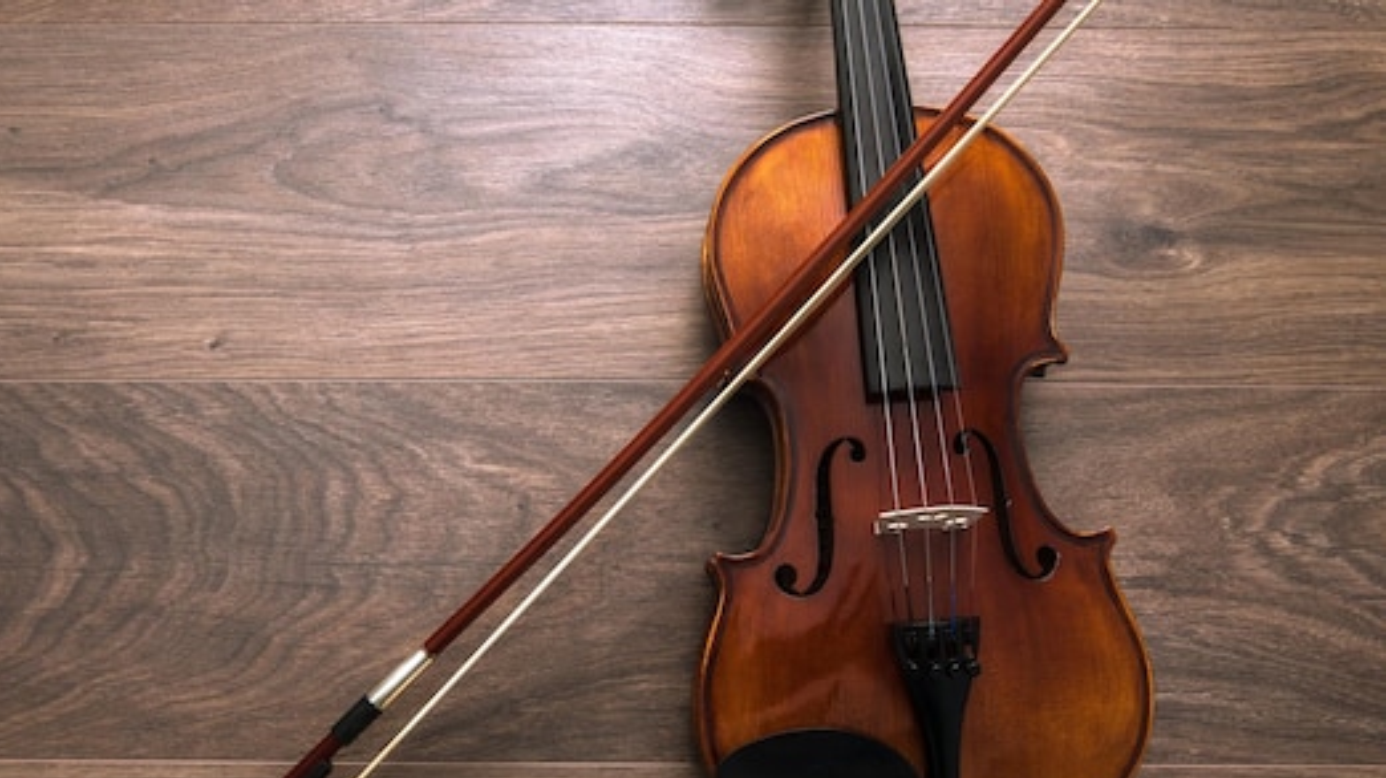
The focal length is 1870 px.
What is the distance between the camera and the f-hole near (821, 521)?
A. 0.859m
B. 1.644m
A.

Is the point at (33, 543) at less than 0.6m from the camera?
A. No
B. Yes
A.

Tell me how far into the scene the violin bridge sits, measured from the camera.
A. 1.686m
B. 0.845m
B.

How far back from the lens is the violin body?
A. 1.622m
B. 0.861m
C. 0.457m
B.

what depth is the point at (513, 675) at
A. 0.944m
B. 0.256m
C. 0.492m
A.

What distance is the point at (495, 760) from the camera at?
A. 0.624m
B. 0.941m
B.

Check whether the distance from the camera to the point at (136, 471) exceeds 0.4m.
A. No
B. Yes
B.

